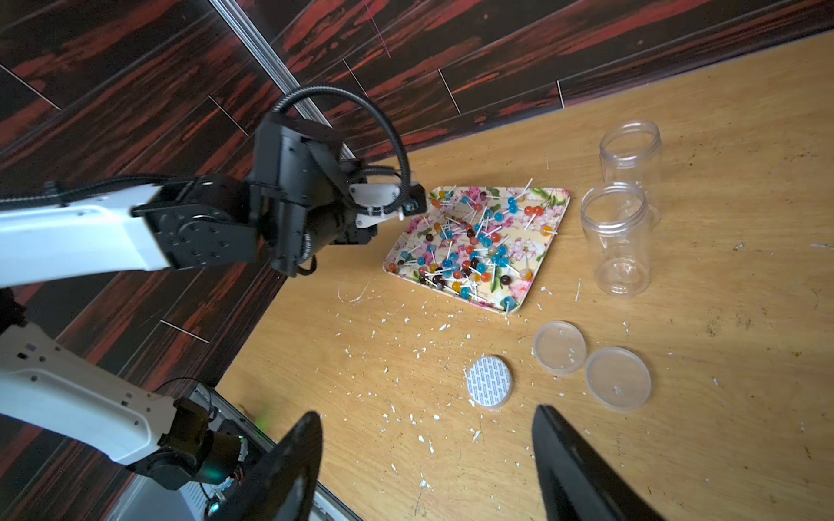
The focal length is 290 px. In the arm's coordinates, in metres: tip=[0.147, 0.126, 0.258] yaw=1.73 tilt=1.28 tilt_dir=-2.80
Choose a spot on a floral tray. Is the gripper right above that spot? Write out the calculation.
Floral tray: at (559, 199)
Where the gripper would land: (570, 510)
Offset right in the image ≈ 0.097 m (measured parallel to the ground, though from here the point appears left of the landing spot)
Offset up in the image ≈ 0.347 m
Image right, in the arm's axes = (cos(yaw), sin(yaw)) = (cos(1.73), sin(1.73)) = (-0.159, 0.987)
Image up, in the arm's axes = (-sin(yaw), cos(yaw)) = (-0.987, -0.159)
Move = offset right · image right + offset up · image up = 0.097 · (-0.159, 0.987) + 0.347 · (-0.987, -0.159) = (-0.358, 0.041) m
Target = tip + move = (0.147, 0.126) + (-0.358, 0.041) = (-0.211, 0.167) m
Distance to move = √((-0.358)² + 0.041²) = 0.360 m
Lined up (within 0.02 m)? 0.360 ≥ 0.02, so no
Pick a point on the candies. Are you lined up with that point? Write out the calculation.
Candies: at (474, 248)
Where the gripper would land: (570, 510)
Offset right in the image ≈ -0.047 m
Offset up in the image ≈ 0.318 m
Image right, in the arm's axes = (cos(yaw), sin(yaw)) = (cos(1.73), sin(1.73)) = (-0.159, 0.987)
Image up, in the arm's axes = (-sin(yaw), cos(yaw)) = (-0.987, -0.159)
Move = offset right · image right + offset up · image up = -0.047 · (-0.159, 0.987) + 0.318 · (-0.987, -0.159) = (-0.306, -0.097) m
Target = tip + move = (0.147, 0.126) + (-0.306, -0.097) = (-0.159, 0.029) m
Distance to move = √((-0.306)² + (-0.097)²) = 0.321 m
Lined up (within 0.02 m)? 0.321 ≥ 0.02, so no
